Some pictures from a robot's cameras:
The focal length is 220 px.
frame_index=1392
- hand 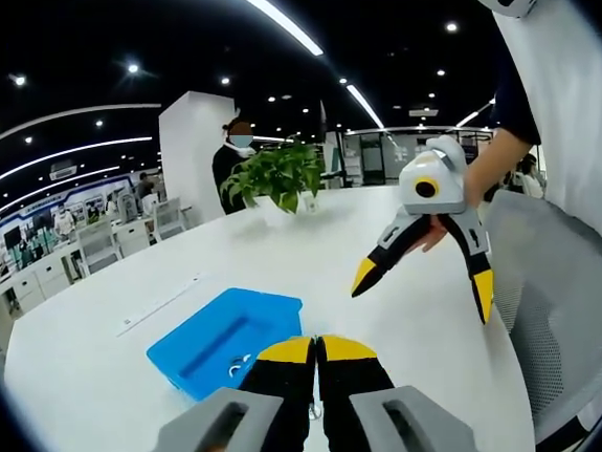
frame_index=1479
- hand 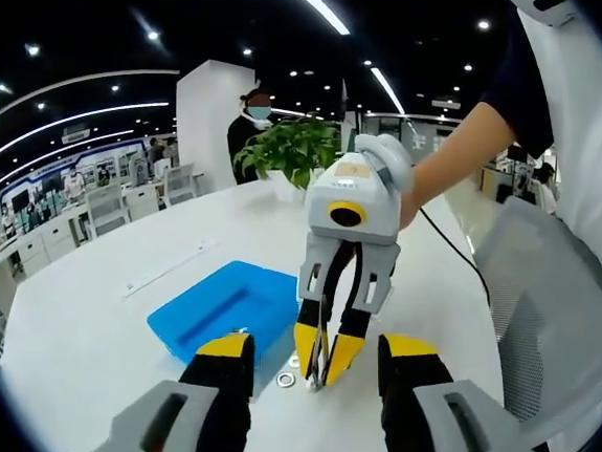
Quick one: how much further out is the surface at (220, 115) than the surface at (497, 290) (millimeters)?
2613 mm.

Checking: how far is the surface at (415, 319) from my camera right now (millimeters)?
241 mm.

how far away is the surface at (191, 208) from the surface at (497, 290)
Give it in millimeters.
1023 mm.

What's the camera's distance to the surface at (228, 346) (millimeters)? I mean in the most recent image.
87 mm.

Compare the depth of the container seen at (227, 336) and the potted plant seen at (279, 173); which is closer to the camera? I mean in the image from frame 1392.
The container.

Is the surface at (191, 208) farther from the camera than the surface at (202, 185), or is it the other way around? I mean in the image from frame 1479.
The surface at (202, 185).

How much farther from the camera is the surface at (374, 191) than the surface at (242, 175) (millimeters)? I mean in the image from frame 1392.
705 mm.

